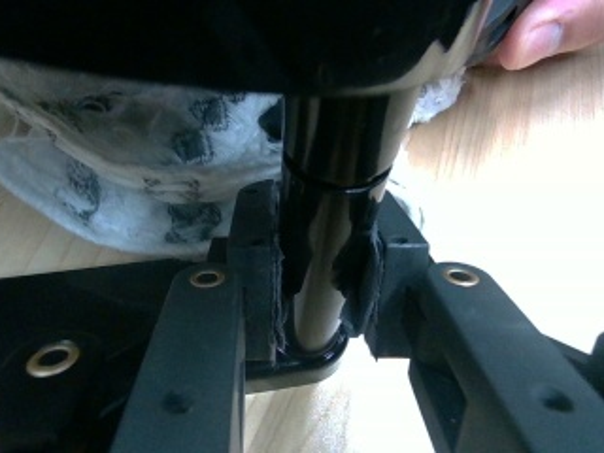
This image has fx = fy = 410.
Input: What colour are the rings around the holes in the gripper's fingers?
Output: They're a brassy gold colour.
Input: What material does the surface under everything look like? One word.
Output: Wood
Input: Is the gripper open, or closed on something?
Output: It's closed on a shiny, dark cylindrical part.
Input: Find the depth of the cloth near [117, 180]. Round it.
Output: 12cm
